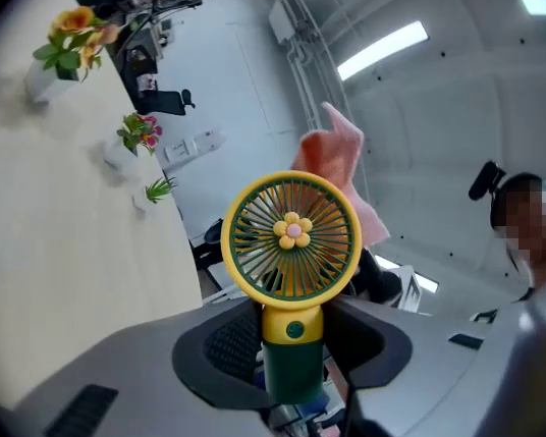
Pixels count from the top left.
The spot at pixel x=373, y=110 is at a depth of 213 cm.
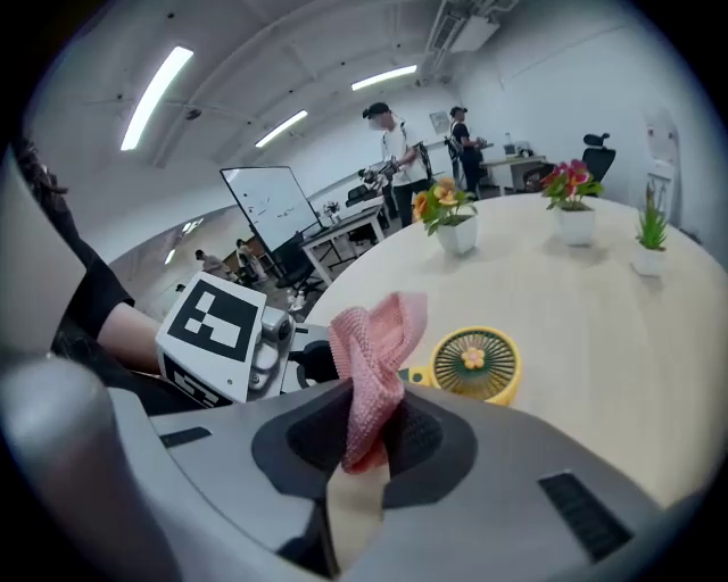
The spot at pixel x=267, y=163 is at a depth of 381 cm.
